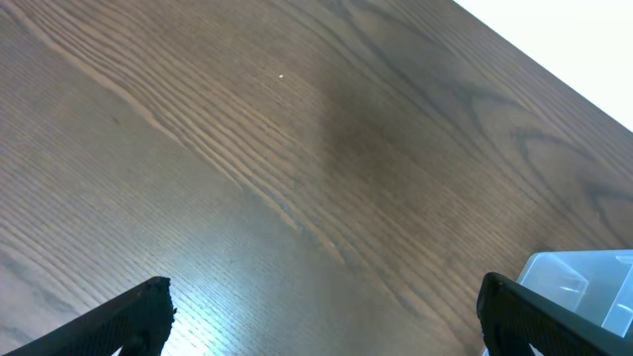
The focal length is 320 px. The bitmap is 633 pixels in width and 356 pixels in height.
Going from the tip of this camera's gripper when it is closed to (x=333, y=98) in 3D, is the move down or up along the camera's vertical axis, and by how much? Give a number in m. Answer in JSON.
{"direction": "up", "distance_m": 0.127}

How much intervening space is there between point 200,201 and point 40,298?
0.176 meters

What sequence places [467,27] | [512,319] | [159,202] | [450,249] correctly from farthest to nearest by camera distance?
1. [467,27]
2. [450,249]
3. [159,202]
4. [512,319]

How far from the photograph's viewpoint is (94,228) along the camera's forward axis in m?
0.325

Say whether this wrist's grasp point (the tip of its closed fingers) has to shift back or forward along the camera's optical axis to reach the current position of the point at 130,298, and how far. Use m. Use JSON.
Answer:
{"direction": "back", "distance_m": 0.018}

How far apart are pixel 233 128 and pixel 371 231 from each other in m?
0.191

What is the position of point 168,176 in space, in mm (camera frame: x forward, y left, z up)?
(341, 160, 2)

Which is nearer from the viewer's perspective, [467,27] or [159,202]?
[159,202]

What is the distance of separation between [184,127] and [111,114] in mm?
79

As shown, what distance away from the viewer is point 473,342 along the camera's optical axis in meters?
0.350

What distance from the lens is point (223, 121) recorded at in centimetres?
35.7

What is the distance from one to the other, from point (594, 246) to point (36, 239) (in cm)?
62.0

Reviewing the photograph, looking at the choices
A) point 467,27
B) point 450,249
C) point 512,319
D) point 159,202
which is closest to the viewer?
point 512,319

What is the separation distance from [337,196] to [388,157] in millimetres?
75

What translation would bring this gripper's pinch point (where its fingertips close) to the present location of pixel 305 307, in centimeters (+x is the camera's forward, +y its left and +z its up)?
(24.1, 1.3, -10.1)

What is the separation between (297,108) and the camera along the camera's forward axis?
1.208 ft

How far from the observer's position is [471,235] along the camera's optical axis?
1.208ft

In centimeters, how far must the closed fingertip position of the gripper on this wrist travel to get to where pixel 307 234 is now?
25.4

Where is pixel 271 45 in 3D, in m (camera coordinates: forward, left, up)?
(0.376, 0.055, 0.156)

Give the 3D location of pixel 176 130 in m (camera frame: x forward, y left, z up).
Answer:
(0.350, 0.155, 0.053)

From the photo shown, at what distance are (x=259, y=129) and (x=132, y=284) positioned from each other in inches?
8.13

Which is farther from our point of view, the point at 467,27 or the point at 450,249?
the point at 467,27

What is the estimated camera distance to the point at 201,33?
0.369m

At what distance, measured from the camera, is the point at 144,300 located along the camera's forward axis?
8.2 cm

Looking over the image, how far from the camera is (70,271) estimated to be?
317 millimetres

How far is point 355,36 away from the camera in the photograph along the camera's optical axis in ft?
1.278

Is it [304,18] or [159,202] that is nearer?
[159,202]
